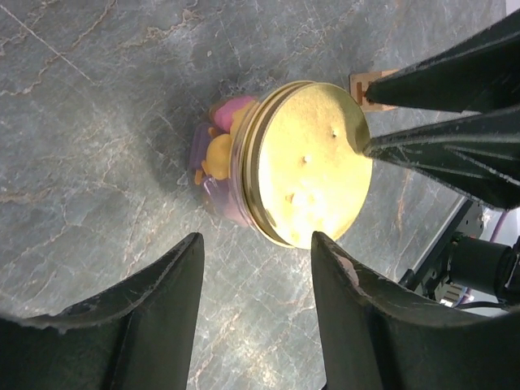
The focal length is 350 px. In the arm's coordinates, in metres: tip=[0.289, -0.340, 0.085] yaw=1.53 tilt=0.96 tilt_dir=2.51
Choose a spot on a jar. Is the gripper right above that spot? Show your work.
Jar: pixel (241, 158)
Going straight down, the gripper lands at: (179, 215)
Offset right in the image ≈ 0.005 m
Offset up in the image ≈ 0.033 m
Image right, in the arm's axes = (cos(yaw), sin(yaw)) = (cos(1.53), sin(1.53)) = (0.041, 0.999)
Image up, in the arm's axes = (-sin(yaw), cos(yaw)) = (-0.999, 0.041)
Move = offset right × image right + offset up × image up = 0.005 × (0.041, 0.999) + 0.033 × (-0.999, 0.041) = (-0.033, 0.006) m
Goal = tip + move = (0.289, -0.340) + (-0.033, 0.006) = (0.256, -0.334) m
Distance to move = √((-0.033)² + 0.006²) = 0.034 m
Lined up (within 0.02 m)? 0.034 ≥ 0.02, so no
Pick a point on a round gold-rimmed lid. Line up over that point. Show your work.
Round gold-rimmed lid: pixel (306, 171)
Going straight down, the gripper lands at: (179, 215)
Offset right in the image ≈ 0.035 m
Offset up in the image ≈ 0.026 m
Image right, in the arm's axes = (cos(yaw), sin(yaw)) = (cos(1.53), sin(1.53)) = (0.041, 0.999)
Image up, in the arm's axes = (-sin(yaw), cos(yaw)) = (-0.999, 0.041)
Move = offset right × image right + offset up × image up = 0.035 × (0.041, 0.999) + 0.026 × (-0.999, 0.041) = (-0.025, 0.036) m
Goal = tip + move = (0.289, -0.340) + (-0.025, 0.036) = (0.264, -0.304) m
Distance to move = √((-0.025)² + 0.036²) = 0.044 m
Lined up before moving (within 0.02 m)? 0.044 ≥ 0.02, so no
